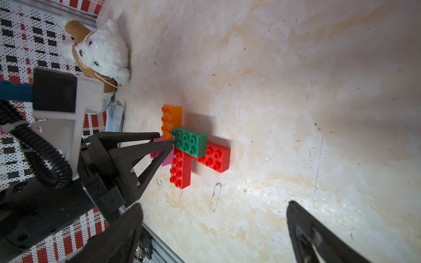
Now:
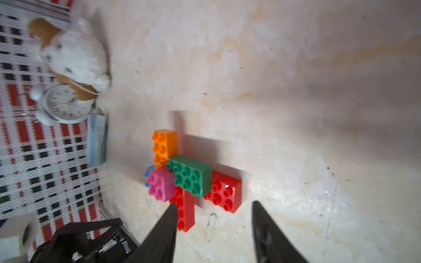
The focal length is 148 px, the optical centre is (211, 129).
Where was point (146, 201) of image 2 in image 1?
[156, 182]
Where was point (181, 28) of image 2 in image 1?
[194, 21]
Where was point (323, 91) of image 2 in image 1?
[310, 59]
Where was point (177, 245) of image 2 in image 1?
[184, 220]
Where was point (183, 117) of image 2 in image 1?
[194, 98]
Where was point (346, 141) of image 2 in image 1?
[330, 99]
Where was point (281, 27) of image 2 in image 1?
[277, 12]
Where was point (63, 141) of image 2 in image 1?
[82, 132]
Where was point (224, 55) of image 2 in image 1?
[231, 40]
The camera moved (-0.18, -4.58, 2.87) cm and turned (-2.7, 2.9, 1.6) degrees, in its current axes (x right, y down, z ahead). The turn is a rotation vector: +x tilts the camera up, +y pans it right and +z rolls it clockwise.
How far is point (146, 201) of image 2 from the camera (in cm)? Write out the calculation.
In image 1: (156, 182)
Lens distortion: small, but non-square pixels can throw off triangulation
Estimated depth ≈ 35.6 cm
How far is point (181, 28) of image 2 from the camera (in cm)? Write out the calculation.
In image 1: (194, 21)
Lens distortion: small, but non-square pixels can throw off triangulation
Estimated depth ≈ 20.8 cm
